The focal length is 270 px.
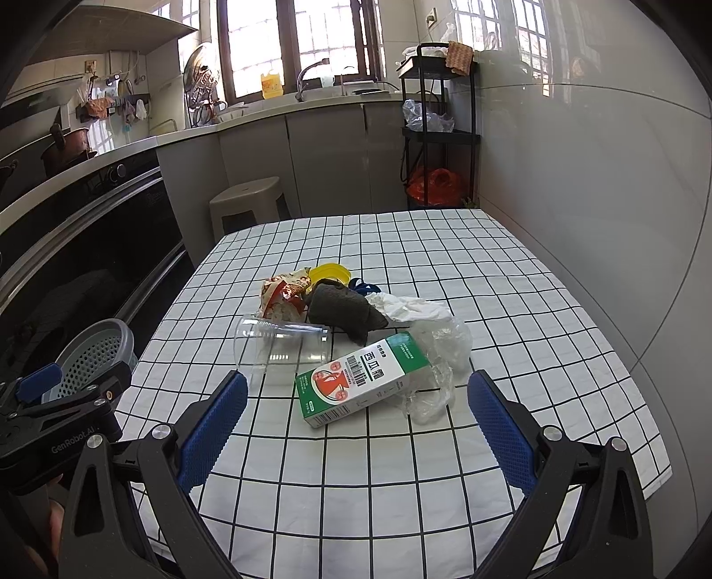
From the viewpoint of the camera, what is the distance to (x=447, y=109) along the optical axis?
921mm

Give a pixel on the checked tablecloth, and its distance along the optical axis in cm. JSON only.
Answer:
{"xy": [511, 290], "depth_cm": 36.6}

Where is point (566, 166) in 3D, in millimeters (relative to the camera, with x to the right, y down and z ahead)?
(433, -286, 391)

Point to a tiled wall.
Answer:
(600, 199)

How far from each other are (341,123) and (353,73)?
30.87 inches

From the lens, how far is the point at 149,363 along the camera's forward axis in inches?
12.27

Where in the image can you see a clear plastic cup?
[280,345]

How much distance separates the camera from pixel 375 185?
47.28 inches

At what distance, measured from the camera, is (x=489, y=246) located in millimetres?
476

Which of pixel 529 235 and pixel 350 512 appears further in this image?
pixel 529 235

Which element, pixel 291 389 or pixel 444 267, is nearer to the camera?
pixel 291 389

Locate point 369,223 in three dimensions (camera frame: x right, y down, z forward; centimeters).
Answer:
(2.5, -17.9, 58.8)

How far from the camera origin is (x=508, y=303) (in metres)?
0.346

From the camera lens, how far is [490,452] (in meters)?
0.195

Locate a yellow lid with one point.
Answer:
(329, 271)

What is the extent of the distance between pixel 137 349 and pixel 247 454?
0.642 metres

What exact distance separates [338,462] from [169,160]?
3.395 ft

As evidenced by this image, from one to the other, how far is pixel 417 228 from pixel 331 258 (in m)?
0.200

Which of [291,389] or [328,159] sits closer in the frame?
[291,389]

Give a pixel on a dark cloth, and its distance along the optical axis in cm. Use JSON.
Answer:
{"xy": [343, 306], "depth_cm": 28.9}

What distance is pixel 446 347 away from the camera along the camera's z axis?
0.844 ft

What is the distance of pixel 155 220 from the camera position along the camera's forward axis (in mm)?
674
